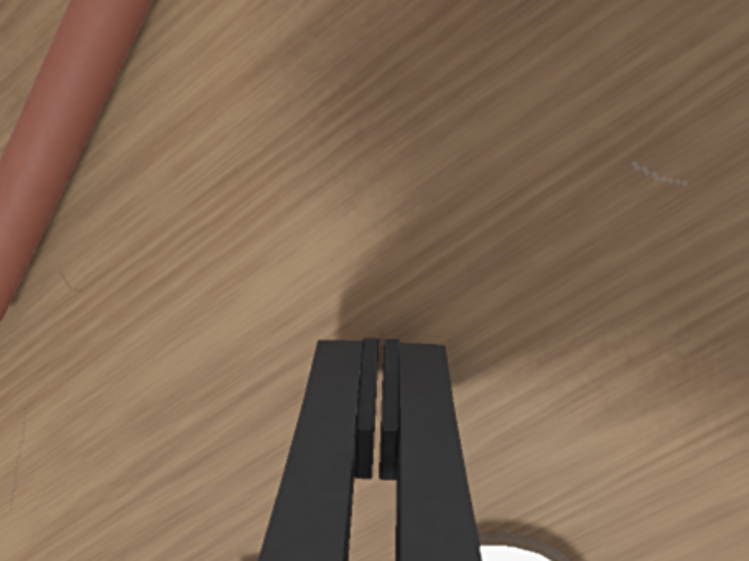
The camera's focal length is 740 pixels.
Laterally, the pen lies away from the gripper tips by 4.4 cm to the left.
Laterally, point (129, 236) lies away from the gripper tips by 4.2 cm to the left.
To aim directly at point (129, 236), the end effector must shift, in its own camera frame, up.
